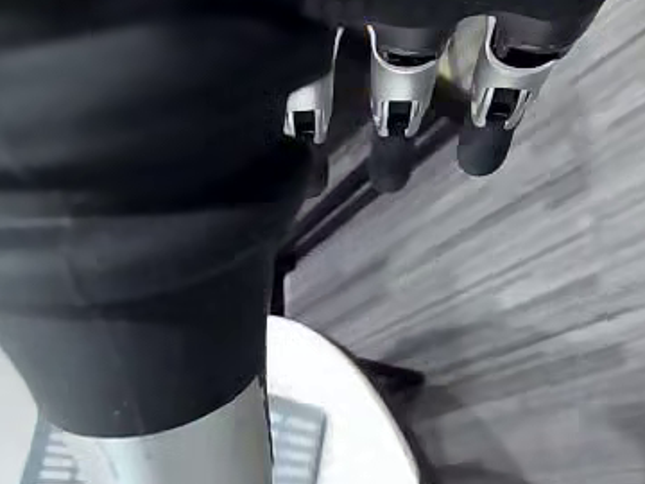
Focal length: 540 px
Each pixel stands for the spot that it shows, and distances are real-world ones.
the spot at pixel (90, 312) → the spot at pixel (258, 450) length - 3.8 cm
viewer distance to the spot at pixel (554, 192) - 83.9 cm
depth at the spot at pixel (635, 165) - 75.3 cm
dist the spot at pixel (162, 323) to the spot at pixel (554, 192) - 86.1 cm
